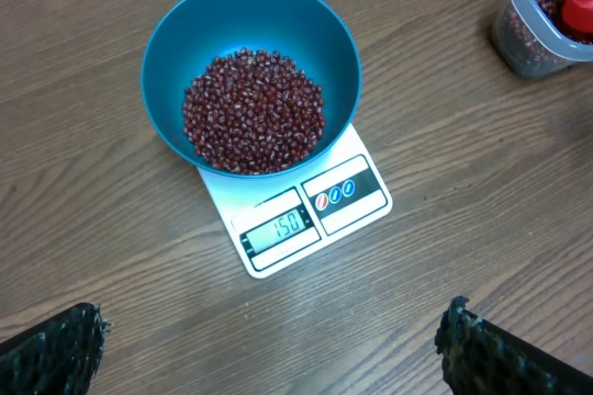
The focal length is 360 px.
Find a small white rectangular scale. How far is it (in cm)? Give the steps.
Pixel: (290, 212)
Edge pixels: (226, 227), (370, 155)
Size in the image = √((370 − 226)² + (227 − 155)²) = 161 px
Actual size ≈ 15.2 cm
Distance = focal length × actual size / size in the image = 360 × 15.2 / 161 = 34.0 cm
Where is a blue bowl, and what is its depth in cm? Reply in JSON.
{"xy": [207, 27], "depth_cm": 31.3}
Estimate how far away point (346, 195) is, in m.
0.339
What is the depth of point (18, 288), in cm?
33.2
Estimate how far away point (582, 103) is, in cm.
38.4
